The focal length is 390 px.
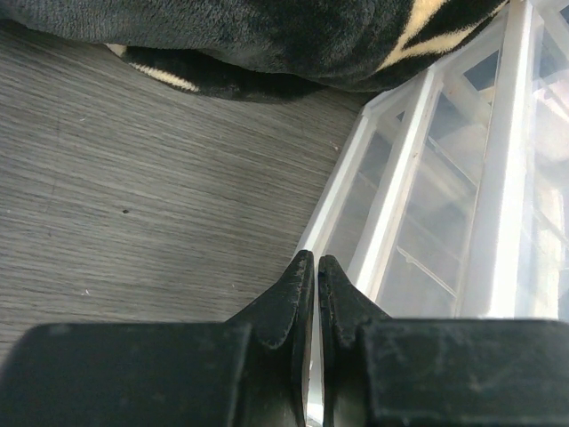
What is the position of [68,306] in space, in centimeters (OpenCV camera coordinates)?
(-9.2, 4.0, 17.3)

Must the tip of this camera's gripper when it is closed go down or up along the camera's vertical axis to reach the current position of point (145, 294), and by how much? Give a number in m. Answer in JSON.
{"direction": "down", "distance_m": 0.020}

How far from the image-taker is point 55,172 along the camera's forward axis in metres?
0.19

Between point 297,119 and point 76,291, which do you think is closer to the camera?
point 76,291

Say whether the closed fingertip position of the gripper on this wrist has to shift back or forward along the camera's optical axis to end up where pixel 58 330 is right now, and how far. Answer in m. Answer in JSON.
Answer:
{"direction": "back", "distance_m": 0.114}

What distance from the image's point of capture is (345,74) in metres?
0.22

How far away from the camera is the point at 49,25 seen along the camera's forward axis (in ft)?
0.49

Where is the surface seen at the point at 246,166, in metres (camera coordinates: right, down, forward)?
(-0.022, -0.029, 0.240)

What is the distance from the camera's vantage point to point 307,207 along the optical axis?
0.834 feet

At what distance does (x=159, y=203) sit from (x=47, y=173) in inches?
1.97

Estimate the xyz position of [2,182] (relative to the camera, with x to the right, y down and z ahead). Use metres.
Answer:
(-0.120, -0.013, 0.175)

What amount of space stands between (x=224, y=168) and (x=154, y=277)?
0.07m

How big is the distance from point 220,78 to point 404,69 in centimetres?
11.1

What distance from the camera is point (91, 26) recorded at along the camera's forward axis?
0.503 ft

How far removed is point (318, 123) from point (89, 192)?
0.16m

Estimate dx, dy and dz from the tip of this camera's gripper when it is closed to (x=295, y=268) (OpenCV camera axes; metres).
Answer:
(-0.008, -0.001, -0.026)

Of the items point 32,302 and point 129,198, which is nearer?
point 32,302

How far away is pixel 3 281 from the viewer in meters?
0.17

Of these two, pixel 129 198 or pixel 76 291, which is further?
pixel 129 198

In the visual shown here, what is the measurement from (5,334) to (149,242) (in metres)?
0.07

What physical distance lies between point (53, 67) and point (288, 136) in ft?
0.44

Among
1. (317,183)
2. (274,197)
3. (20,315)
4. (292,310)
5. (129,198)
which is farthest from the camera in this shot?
(317,183)

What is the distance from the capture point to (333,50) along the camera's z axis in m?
0.19

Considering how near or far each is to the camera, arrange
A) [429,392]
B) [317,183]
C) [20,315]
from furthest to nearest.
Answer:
[317,183] → [20,315] → [429,392]

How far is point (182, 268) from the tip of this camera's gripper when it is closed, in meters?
0.08

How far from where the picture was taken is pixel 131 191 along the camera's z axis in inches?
7.89

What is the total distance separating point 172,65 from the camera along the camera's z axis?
0.22 m
